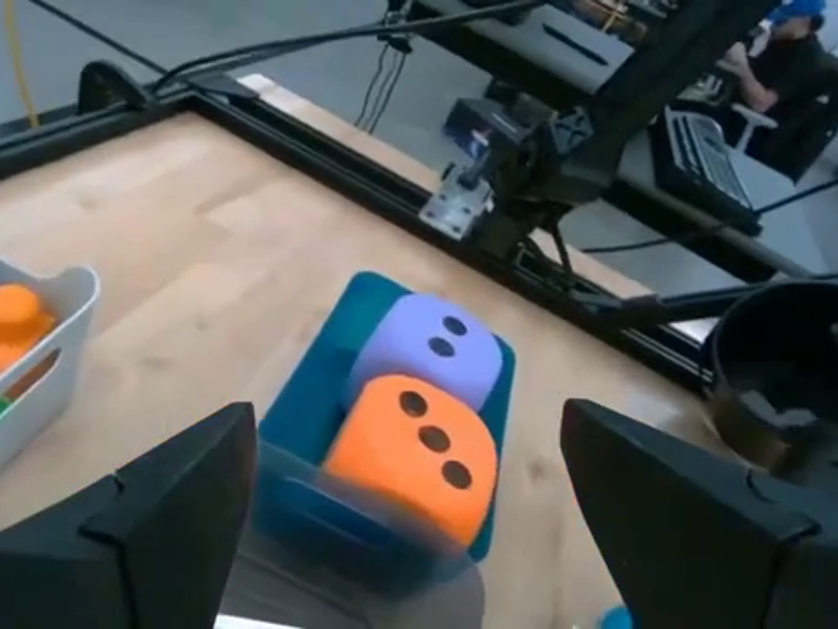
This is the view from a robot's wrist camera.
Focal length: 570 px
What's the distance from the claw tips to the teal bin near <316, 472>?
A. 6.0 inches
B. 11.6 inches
A. 6.0 inches
